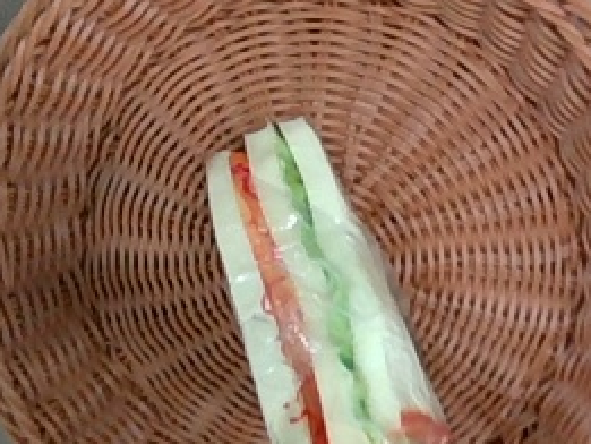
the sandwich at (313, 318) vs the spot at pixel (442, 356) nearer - The sandwich at (313, 318).
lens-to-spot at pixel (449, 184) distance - 14 in.
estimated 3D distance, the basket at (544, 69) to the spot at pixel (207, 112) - 6 in.
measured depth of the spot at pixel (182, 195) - 15 in.
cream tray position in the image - Can't see any cream tray.
